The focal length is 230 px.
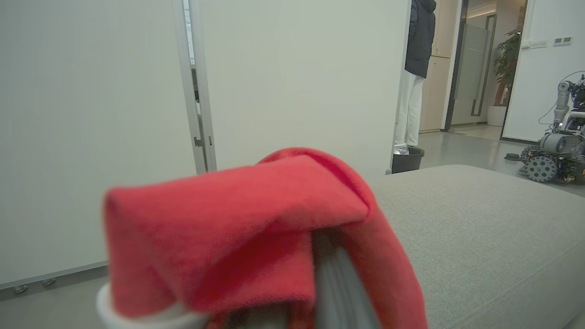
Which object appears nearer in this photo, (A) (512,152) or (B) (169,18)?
(B) (169,18)

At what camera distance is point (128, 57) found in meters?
0.689

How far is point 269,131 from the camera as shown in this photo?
0.950 metres

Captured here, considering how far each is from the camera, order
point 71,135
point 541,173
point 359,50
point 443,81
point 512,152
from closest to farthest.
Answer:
point 71,135
point 359,50
point 541,173
point 512,152
point 443,81

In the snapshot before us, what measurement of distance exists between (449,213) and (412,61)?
49.02 inches

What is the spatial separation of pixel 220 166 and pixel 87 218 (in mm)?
483

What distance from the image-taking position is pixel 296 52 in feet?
2.978

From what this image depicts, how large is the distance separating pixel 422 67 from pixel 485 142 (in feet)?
7.352

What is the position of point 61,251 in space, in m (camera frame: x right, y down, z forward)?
(-0.805, 0.302, 0.747)

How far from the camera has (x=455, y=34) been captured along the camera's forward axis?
3.304 meters

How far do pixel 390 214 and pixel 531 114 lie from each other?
141.18 inches

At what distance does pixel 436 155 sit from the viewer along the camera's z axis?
2430mm

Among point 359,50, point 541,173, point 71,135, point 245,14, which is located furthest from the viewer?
point 541,173

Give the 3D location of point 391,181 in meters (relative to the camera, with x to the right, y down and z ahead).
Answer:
(0.324, 0.053, 0.716)

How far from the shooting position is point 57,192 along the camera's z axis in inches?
27.67

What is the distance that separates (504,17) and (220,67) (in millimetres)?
4725

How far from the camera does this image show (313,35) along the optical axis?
3.001 ft

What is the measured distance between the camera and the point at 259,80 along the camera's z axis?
0.877 metres

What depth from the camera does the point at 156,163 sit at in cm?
80.6

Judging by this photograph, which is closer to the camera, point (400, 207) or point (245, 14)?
point (400, 207)

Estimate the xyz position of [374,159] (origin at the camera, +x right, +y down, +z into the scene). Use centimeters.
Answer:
(46.4, -3.2, 123.4)

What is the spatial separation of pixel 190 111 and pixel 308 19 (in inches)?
23.32

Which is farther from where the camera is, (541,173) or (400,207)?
(541,173)
